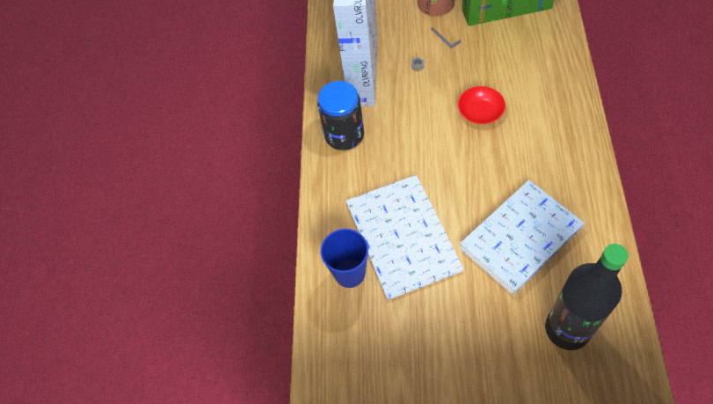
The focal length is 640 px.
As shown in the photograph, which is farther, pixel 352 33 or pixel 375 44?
pixel 375 44

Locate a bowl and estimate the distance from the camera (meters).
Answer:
[481,105], 1.313 meters

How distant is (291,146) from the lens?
2082 millimetres

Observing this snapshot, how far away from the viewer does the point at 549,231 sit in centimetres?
114.2

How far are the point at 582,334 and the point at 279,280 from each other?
1045mm

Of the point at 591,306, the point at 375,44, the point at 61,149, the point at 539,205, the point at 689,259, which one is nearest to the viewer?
the point at 591,306

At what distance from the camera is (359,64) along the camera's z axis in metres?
1.23

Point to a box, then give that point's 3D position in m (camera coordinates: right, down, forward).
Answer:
(358, 41), at (0.003, -0.295, 1.174)

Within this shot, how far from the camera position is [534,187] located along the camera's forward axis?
1.19 metres

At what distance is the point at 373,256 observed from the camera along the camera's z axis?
115.9 centimetres

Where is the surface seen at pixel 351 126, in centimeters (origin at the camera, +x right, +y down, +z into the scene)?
(-1.0, -14.5, 122.3)

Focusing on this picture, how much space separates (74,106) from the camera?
2245 millimetres

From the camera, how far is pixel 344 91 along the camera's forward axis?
1.20 metres

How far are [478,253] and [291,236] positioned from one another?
89.1 centimetres

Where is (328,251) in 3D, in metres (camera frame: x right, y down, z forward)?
(-0.049, 0.086, 1.107)

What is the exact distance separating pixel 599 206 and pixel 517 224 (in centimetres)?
16.5

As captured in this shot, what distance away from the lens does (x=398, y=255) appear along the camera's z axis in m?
1.16

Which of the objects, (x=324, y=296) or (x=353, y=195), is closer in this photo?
(x=324, y=296)

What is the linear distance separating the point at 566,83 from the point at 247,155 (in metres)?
1.10

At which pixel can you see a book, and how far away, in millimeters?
(403, 237), 1173 millimeters
